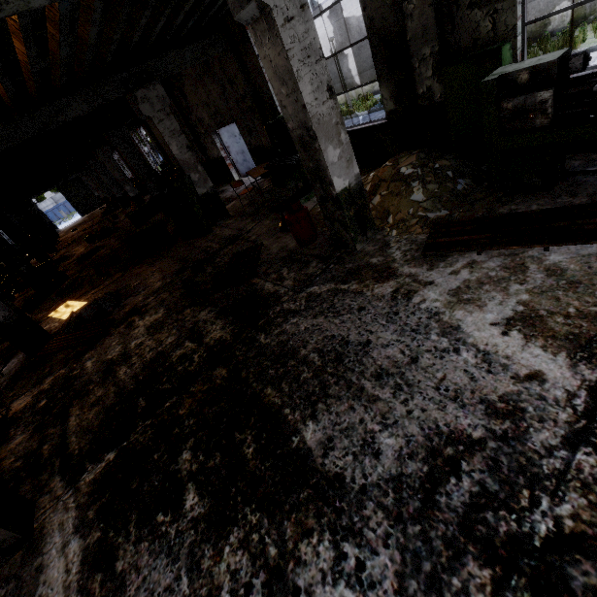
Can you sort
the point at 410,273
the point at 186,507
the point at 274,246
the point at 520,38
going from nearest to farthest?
the point at 186,507
the point at 410,273
the point at 520,38
the point at 274,246

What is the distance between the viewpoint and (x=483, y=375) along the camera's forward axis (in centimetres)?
273

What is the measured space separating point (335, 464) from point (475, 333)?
1.84 meters

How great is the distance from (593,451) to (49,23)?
8000 mm

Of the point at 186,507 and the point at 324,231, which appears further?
the point at 324,231

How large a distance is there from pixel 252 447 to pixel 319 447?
73 centimetres

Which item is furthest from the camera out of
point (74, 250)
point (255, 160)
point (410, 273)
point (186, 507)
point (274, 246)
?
point (74, 250)

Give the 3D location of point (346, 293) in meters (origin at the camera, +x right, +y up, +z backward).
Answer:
(0.68, 0.07, -4.43)

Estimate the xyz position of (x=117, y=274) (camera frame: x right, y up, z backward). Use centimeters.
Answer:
(-602, 82, -1031)

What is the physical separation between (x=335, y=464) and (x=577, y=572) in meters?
1.53

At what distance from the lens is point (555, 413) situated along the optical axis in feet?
7.56

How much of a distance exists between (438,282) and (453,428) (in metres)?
1.88

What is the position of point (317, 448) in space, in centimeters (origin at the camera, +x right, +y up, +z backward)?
(18, -136, -283)

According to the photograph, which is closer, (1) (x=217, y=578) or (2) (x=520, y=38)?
(1) (x=217, y=578)

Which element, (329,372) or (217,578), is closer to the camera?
(217,578)

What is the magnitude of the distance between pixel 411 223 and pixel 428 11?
3362mm

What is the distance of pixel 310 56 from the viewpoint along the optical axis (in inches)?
151

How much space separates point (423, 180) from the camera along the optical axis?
5.26 metres

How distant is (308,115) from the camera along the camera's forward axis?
13.2ft

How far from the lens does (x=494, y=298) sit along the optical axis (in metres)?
3.31

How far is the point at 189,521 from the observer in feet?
9.19

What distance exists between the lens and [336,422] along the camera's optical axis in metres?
2.96

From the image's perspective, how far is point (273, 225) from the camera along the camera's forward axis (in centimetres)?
778
